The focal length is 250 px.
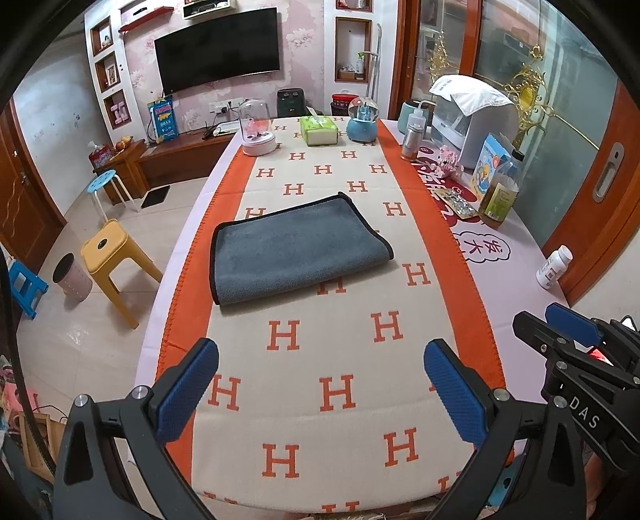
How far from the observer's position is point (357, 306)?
36.8cm

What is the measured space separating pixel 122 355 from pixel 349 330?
1.386 meters

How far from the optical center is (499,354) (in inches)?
12.07

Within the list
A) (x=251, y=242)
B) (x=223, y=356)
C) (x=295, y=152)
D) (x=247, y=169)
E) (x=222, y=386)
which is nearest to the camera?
(x=222, y=386)

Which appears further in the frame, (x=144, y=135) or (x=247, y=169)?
(x=144, y=135)

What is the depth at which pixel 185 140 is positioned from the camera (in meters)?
1.786

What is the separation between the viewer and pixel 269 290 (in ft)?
1.182

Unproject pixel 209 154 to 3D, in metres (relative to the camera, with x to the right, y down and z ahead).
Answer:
(-0.944, -1.005, 1.794)

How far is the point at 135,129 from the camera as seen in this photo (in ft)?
5.416

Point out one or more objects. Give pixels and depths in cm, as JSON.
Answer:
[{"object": "towel", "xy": [295, 250], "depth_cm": 41.9}]

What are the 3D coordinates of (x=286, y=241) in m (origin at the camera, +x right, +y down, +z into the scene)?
(-0.057, -0.053, 0.434)

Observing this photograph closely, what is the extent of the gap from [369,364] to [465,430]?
0.260 metres

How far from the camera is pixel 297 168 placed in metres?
0.612

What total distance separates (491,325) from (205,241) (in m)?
0.555

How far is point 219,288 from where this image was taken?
0.346 metres

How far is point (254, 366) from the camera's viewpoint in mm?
311

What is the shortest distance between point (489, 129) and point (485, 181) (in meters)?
0.195

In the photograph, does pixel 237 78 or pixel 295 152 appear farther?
pixel 237 78
